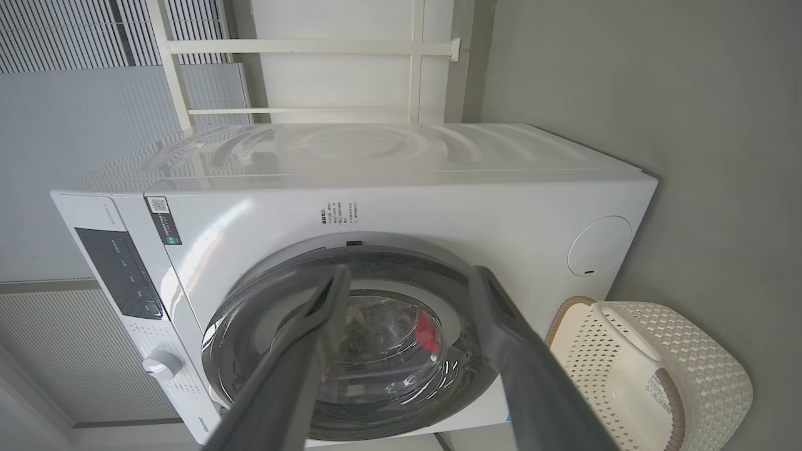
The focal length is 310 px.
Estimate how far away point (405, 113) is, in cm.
110.1
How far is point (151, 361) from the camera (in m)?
0.44
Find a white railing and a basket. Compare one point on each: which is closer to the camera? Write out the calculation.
White railing: pixel (413, 47), depth ≈ 97.9 cm
Basket: pixel (664, 362), depth ≈ 30.7 cm
Compare the depths: 30.7 < 97.9
Closer to the camera: basket
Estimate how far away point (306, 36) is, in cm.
93.9
